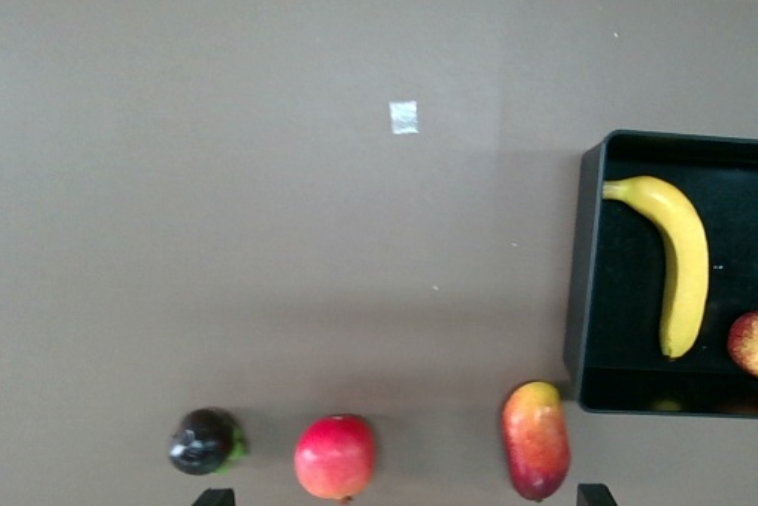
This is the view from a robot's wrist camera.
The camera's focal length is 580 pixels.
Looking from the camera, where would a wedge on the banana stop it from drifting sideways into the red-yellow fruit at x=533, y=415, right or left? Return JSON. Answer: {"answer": "left"}
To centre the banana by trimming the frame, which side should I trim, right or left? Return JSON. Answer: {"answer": "left"}
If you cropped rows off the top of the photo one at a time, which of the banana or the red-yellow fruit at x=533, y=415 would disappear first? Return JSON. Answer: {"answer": "the banana"}
